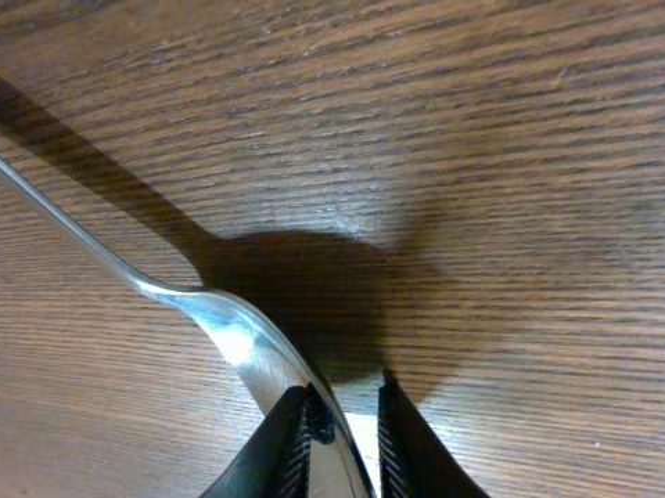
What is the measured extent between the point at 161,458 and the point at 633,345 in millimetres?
150

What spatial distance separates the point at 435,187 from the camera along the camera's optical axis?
6.7cm

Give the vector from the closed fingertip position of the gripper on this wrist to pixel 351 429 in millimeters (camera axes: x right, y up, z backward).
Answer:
(2, -8, -10)

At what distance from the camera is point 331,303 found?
8.7 cm

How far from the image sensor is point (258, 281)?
3.63 inches

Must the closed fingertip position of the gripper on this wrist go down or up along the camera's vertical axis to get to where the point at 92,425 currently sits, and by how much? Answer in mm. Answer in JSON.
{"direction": "down", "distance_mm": 30}

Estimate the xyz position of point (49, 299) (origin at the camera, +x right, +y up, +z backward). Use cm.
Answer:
(-8.1, -1.4, -13.1)

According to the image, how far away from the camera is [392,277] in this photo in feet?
0.26

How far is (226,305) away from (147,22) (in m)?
0.05

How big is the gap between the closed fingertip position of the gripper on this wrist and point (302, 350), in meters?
0.01

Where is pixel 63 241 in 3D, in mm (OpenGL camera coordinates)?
(-66, 2, -112)

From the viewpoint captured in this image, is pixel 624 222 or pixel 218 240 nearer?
pixel 624 222

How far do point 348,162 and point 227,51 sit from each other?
0.03 meters

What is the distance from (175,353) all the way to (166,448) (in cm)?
5.2

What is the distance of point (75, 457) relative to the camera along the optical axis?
189mm

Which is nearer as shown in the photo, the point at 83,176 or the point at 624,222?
the point at 624,222

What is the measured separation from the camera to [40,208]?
0.10m

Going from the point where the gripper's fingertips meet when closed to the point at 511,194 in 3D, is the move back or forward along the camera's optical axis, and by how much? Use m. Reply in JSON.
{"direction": "back", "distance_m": 0.032}

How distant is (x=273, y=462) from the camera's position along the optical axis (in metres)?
0.06

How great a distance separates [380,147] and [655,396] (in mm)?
60

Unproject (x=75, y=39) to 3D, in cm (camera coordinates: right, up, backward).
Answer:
(-4.5, 3.7, -8.1)

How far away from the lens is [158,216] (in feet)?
0.31

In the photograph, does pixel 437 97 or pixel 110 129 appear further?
pixel 110 129

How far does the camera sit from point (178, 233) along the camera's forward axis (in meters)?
0.10
